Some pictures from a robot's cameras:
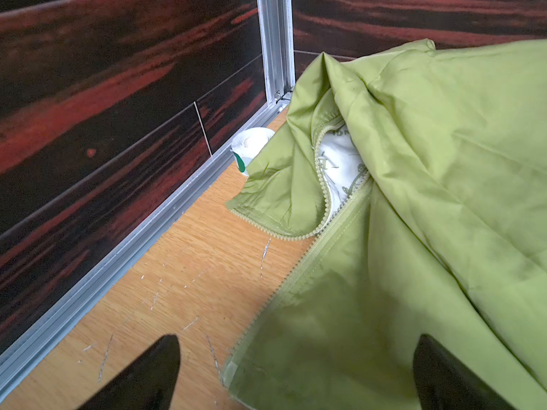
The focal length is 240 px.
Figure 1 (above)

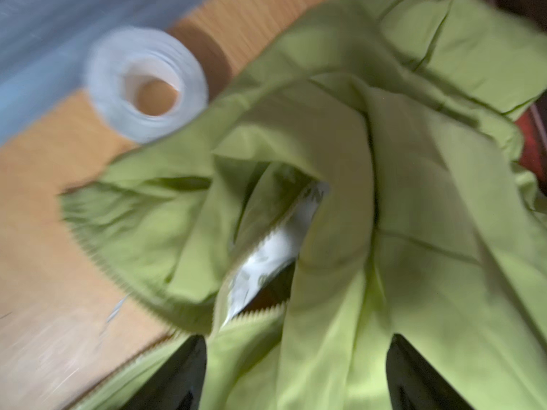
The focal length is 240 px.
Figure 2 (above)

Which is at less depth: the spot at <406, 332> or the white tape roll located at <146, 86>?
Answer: the spot at <406, 332>
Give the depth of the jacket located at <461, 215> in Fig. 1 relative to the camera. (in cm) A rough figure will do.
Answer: 14 centimetres
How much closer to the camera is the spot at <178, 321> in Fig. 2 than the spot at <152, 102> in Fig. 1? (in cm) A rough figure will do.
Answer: 13 centimetres
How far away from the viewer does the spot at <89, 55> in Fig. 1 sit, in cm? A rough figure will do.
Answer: 22 centimetres
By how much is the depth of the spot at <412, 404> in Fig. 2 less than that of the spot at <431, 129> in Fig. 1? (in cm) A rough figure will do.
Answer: 9 centimetres
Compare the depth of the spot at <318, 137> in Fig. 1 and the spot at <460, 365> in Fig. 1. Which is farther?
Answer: the spot at <318, 137> in Fig. 1
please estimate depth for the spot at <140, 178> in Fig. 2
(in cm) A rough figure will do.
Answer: 14 centimetres
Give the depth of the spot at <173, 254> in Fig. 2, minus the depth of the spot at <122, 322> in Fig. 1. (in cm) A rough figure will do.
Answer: -4 centimetres
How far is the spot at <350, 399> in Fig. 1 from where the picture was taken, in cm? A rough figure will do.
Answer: 14 centimetres
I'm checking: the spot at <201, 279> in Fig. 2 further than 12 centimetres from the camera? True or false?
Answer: true
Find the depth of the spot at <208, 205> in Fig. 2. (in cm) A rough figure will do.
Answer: 13 centimetres
